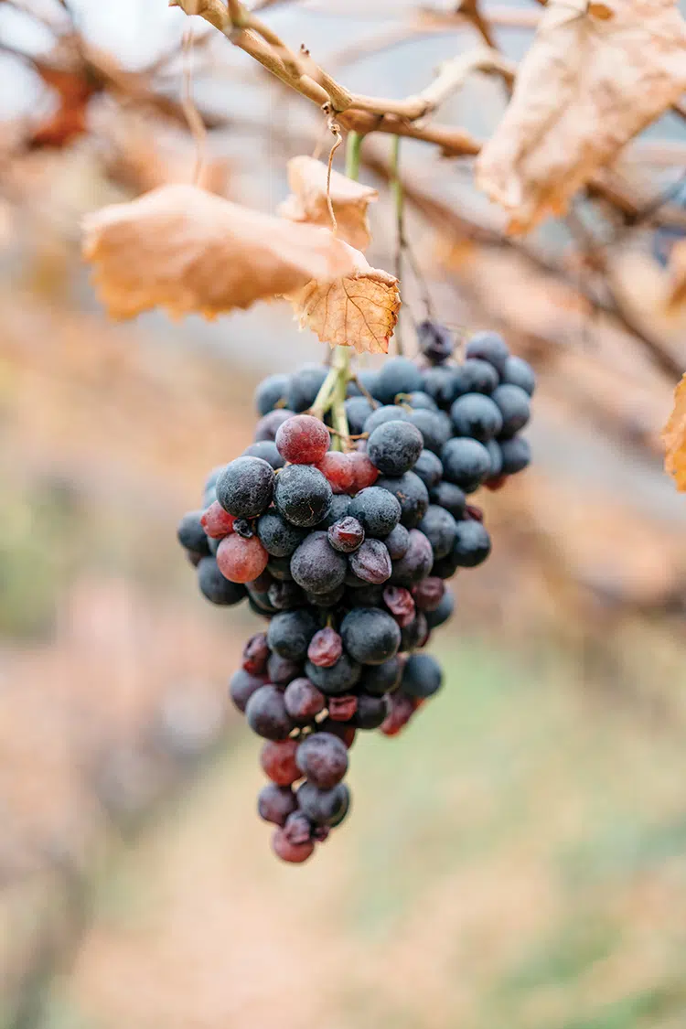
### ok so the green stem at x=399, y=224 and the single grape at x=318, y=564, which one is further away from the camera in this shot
Ranking the green stem at x=399, y=224 and the single grape at x=318, y=564 by depth, the farther comes out as the green stem.

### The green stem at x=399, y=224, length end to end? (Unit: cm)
Taking its longest dimension, the green stem at x=399, y=224 measures about 7 centimetres.

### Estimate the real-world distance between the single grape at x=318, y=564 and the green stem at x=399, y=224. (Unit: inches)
From the single grape at x=318, y=564 to the green stem at x=399, y=224 it is 5 inches.

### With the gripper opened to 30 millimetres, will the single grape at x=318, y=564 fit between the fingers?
yes

